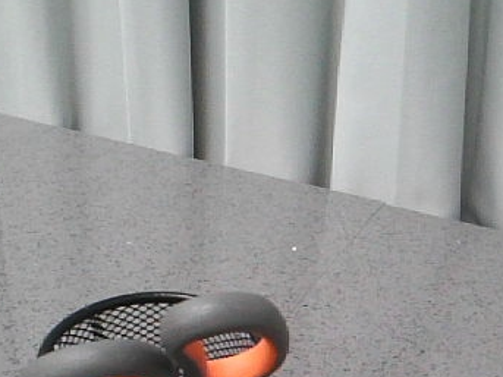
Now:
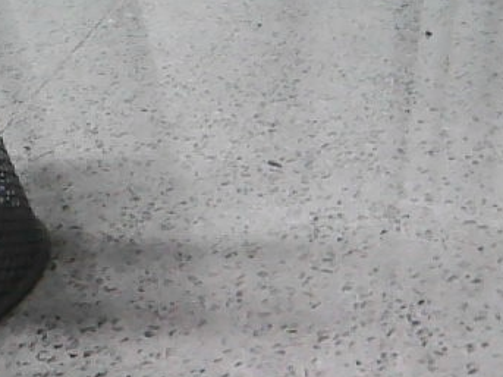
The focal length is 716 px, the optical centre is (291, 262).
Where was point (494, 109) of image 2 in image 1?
out of view
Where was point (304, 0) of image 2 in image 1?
[461, 337]
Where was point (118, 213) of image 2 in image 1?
out of view
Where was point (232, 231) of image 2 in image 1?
out of view
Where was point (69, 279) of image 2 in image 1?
out of view
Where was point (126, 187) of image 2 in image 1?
out of view
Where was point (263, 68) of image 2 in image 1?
out of view
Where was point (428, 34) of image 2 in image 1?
out of view
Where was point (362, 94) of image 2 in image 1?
out of view
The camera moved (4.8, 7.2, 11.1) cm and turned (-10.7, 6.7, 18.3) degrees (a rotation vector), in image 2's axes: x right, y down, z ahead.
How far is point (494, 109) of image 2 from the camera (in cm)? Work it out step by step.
In image 1: out of view, so can't triangulate
Depth by eye ≈ 27.1 cm
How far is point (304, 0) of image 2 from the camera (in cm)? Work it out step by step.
In image 1: (461, 337)
Lens distortion: small
Corrected for the turn = (461, 337) rotated by (10.7, -6.7, -18.3) degrees = (370, 162)
Shift in y = 162 - 0 = 162 px
Pixels from centre = 162 - 262 = -100 px
Depth = (focal length · move down - pixels from centre · move ahead) / shift = (716 · 7.2 - (-100) · 11.1) / 162 = (5155.2 - (-1110)) / 162 = 6265.2 / 162 = 38.7 cm
